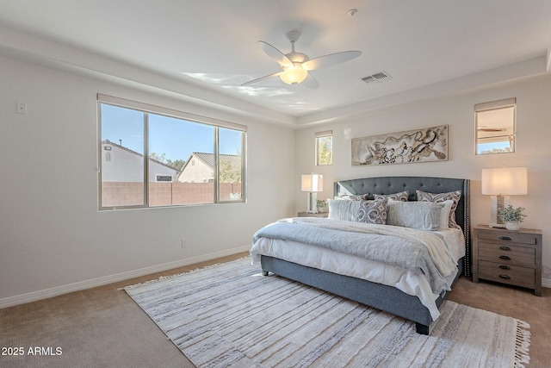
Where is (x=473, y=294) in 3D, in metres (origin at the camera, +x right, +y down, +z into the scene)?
(2.20, 1.23, 2.95)

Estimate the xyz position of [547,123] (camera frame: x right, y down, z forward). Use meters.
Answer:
(3.22, -0.72, 3.14)

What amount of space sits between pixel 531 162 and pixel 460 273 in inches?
63.7

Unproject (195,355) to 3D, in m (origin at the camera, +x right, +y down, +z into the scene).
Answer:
(-0.58, 1.25, 1.92)

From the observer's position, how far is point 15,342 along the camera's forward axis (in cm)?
206

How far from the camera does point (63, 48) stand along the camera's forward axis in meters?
2.73

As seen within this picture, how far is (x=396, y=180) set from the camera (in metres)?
4.25

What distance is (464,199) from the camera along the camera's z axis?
361 centimetres

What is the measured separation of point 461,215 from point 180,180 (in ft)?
13.4

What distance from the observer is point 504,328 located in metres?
2.23

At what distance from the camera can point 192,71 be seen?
132 inches

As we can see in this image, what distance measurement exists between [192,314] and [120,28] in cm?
275

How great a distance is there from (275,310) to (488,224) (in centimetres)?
306

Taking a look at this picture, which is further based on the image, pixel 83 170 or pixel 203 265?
pixel 203 265

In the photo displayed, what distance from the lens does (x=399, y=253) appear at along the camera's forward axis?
226 centimetres

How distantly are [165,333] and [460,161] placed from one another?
415 cm

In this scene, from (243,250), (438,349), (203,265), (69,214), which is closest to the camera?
(438,349)

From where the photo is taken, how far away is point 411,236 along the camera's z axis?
8.16 ft

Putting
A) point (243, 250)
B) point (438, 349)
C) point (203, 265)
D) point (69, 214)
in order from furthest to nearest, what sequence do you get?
point (243, 250)
point (203, 265)
point (69, 214)
point (438, 349)

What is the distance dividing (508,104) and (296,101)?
287 centimetres

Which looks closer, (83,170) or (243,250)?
(83,170)

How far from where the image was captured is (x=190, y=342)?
2.08 m

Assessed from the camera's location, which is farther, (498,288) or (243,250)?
(243,250)
